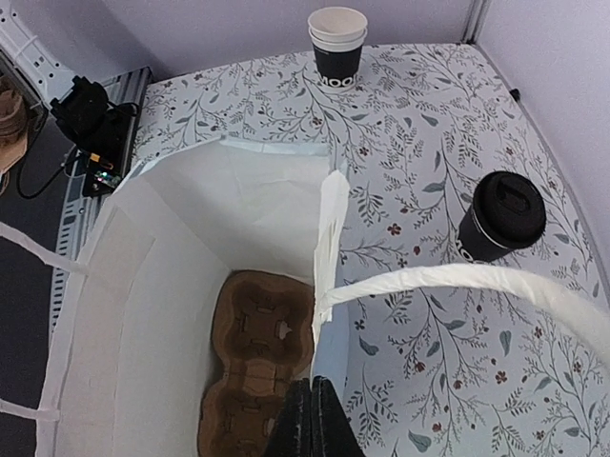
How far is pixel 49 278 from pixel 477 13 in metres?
0.967

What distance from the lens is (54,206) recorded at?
1.491ft

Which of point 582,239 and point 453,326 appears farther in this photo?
point 582,239

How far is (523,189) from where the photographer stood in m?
0.285

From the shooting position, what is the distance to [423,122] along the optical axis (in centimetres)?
47.9

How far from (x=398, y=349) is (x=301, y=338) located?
0.378 ft

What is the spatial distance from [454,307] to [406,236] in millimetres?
109

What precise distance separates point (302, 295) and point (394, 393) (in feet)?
0.512

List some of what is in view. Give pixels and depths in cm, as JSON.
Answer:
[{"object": "brown cup carrier", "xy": [261, 362], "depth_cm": 31.0}]

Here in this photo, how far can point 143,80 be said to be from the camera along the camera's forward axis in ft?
1.874

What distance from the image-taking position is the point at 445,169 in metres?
0.439

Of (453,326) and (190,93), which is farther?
(190,93)

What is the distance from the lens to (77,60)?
52.4cm

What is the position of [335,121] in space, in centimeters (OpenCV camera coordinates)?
(4.4, -16.2, 48.5)

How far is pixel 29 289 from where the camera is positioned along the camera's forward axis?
391 mm

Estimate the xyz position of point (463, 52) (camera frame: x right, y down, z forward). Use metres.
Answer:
(0.330, -0.364, 0.560)

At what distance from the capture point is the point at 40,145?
0.524m
